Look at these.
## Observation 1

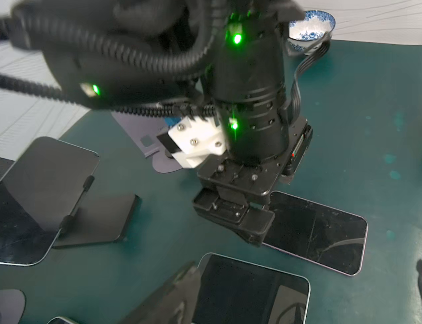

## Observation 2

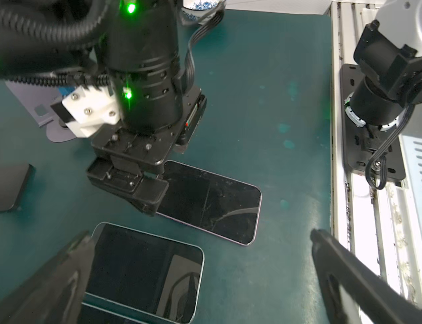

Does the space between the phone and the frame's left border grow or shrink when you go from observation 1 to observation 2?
shrink
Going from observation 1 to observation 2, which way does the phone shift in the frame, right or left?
left
